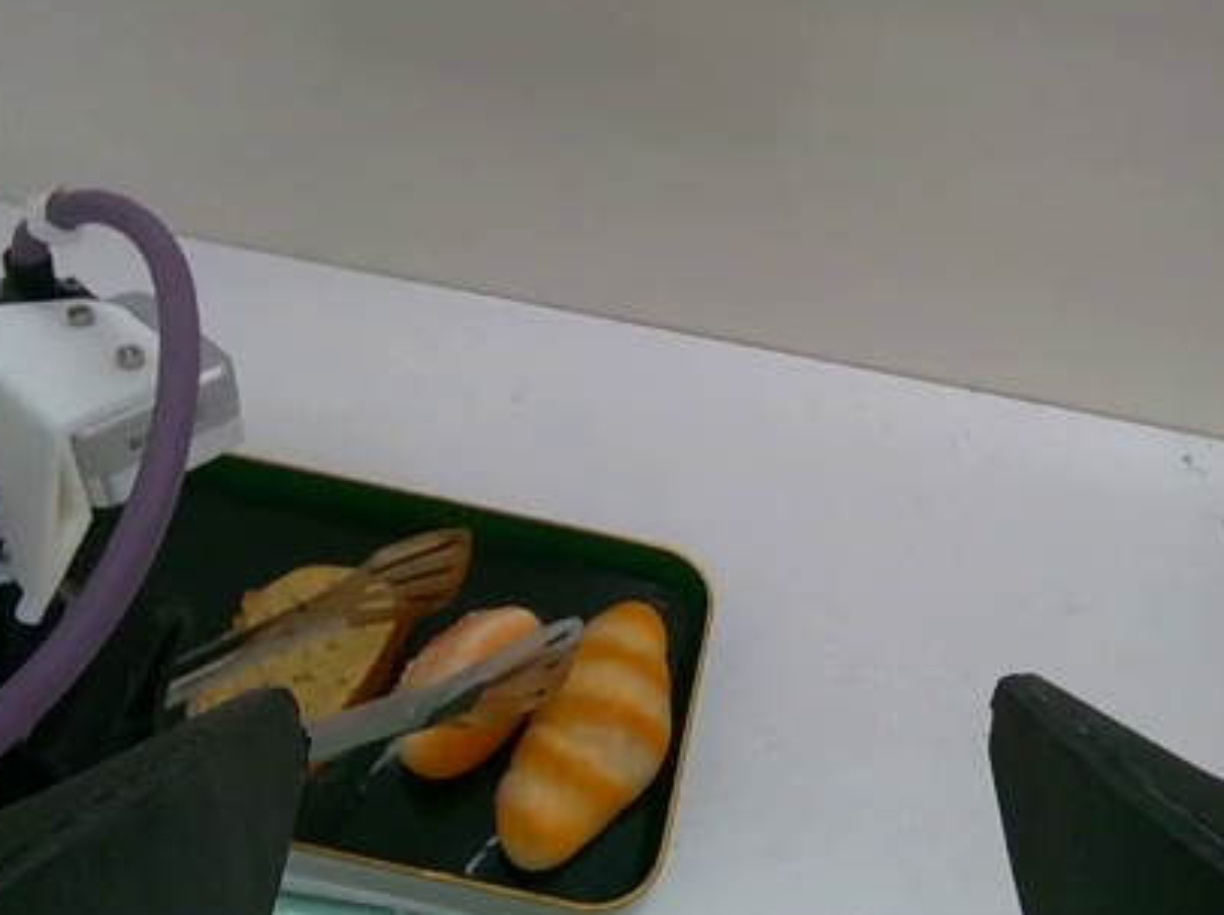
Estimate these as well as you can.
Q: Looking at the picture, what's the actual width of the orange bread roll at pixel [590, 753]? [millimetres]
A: Looks like 55 mm.
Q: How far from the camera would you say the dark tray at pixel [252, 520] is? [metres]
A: Close to 0.583 m.
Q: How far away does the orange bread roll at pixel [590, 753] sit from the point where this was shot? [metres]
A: Somewhere near 0.496 m.
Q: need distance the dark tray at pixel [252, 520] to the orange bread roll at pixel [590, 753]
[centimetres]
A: Estimated: 21.7 cm.
